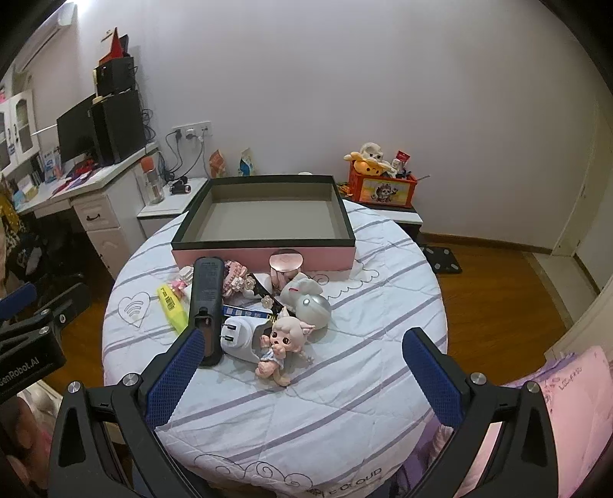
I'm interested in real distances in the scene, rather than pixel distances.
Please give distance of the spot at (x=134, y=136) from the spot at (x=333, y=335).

roughly 136.8 centimeters

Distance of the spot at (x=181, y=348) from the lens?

roughly 8.6 centimeters

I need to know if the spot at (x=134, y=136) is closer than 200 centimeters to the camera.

yes

